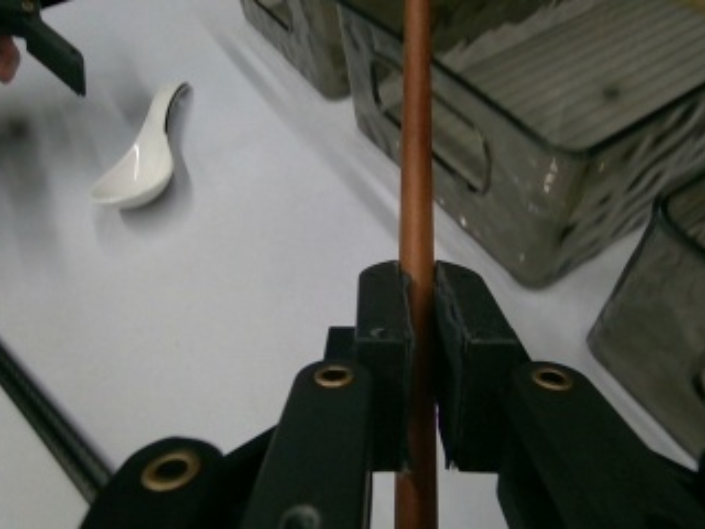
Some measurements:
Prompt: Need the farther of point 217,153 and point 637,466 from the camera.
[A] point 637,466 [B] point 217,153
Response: B

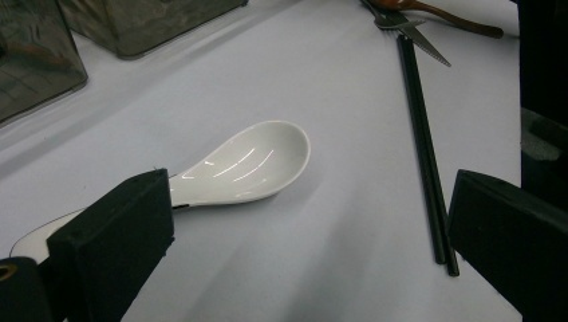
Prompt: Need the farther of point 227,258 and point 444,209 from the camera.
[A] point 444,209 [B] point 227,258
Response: A

